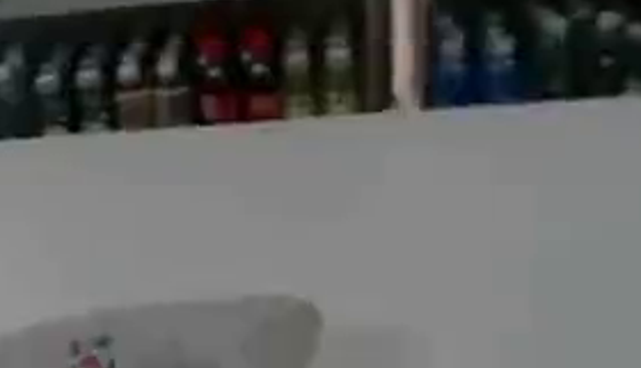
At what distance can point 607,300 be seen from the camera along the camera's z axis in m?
0.33

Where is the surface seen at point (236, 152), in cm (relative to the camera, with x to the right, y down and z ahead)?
(-5.5, -2.0, 49.8)

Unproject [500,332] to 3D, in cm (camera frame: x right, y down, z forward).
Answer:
(7.5, 6.3, 32.0)

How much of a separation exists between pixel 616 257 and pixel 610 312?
4.1 cm

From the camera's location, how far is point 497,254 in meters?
0.37

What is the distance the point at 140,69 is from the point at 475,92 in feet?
1.66

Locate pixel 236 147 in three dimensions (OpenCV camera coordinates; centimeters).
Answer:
(-5.6, -2.3, 50.5)

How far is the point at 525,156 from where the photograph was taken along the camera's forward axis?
448mm

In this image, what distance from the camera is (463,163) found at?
44.9cm

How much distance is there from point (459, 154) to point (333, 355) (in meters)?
0.18

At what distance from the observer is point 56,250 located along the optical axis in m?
0.42

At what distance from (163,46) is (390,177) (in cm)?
84.4

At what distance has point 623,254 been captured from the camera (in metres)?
0.36

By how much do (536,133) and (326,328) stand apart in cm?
20.6

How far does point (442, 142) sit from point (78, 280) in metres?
0.23

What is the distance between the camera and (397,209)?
0.41m

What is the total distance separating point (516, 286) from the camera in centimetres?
34.6

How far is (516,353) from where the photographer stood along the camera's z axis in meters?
0.31
